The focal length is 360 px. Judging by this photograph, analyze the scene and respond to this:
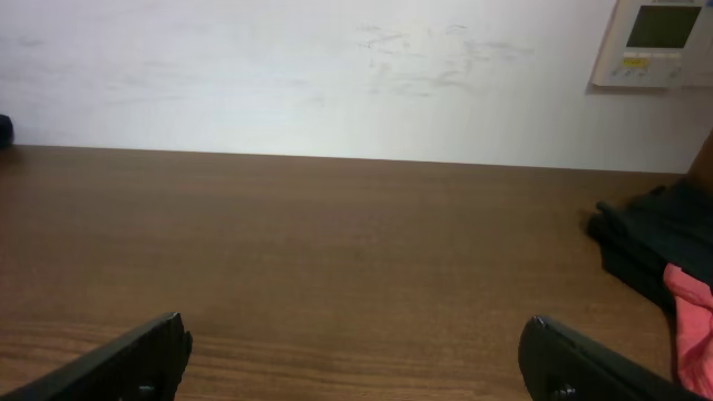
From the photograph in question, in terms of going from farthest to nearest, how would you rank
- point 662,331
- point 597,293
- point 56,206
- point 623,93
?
point 623,93, point 56,206, point 597,293, point 662,331

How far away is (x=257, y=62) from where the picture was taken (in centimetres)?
56.2

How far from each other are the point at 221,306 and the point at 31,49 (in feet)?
1.85

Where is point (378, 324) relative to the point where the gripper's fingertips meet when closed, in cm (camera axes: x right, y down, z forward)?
(2.2, 7.5, 22.2)

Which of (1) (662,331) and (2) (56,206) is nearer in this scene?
(1) (662,331)

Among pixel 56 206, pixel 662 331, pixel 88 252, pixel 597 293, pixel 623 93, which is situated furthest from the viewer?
pixel 623 93

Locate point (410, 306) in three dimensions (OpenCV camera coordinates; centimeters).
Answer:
(5.3, 10.0, 33.6)

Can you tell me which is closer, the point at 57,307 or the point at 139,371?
the point at 139,371

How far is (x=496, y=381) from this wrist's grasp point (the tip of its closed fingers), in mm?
232

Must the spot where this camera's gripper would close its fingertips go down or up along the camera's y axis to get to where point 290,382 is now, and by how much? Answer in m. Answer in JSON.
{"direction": "down", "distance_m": 0.102}

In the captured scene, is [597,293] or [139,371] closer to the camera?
[139,371]

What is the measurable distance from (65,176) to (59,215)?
0.414ft

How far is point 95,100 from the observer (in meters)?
0.60

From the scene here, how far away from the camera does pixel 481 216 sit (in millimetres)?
479

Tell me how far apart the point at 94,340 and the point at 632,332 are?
46.0 cm

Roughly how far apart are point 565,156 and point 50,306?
71.7cm

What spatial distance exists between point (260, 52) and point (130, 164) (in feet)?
0.92

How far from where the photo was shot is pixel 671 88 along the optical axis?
1.796 ft

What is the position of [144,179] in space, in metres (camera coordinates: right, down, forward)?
(-0.317, -0.029, 0.545)

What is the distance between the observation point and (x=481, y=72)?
0.55m

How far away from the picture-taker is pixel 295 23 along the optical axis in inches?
20.95

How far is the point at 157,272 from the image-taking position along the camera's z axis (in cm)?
36.8

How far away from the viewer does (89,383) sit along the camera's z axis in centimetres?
6.1

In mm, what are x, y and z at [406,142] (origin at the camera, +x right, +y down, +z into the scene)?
(89, -97, 613)

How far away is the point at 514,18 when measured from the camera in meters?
0.52

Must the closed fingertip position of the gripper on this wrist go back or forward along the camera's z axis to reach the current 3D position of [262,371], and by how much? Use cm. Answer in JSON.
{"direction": "forward", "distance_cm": 18.0}

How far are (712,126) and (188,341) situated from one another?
2.623 feet
